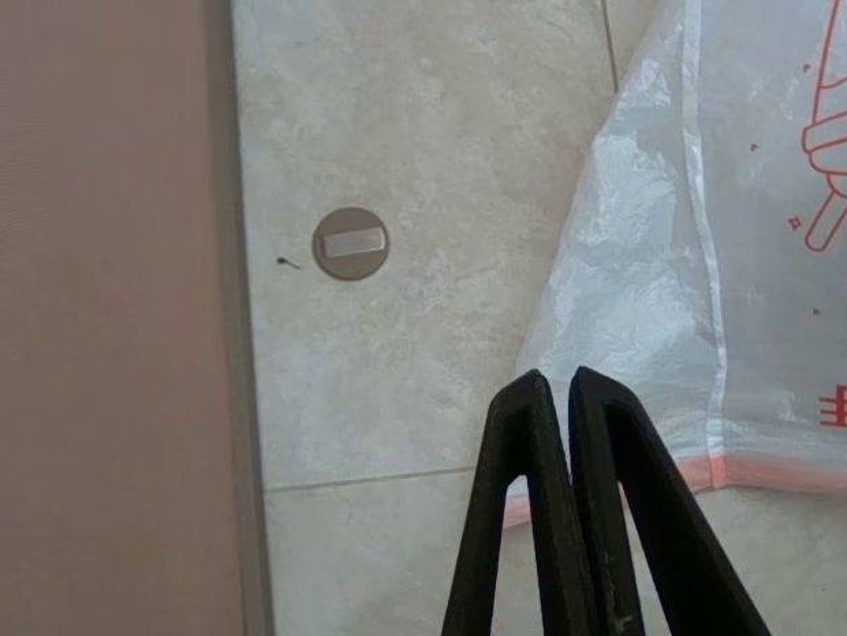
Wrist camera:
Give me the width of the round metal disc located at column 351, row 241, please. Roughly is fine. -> Around 0.06 meters.
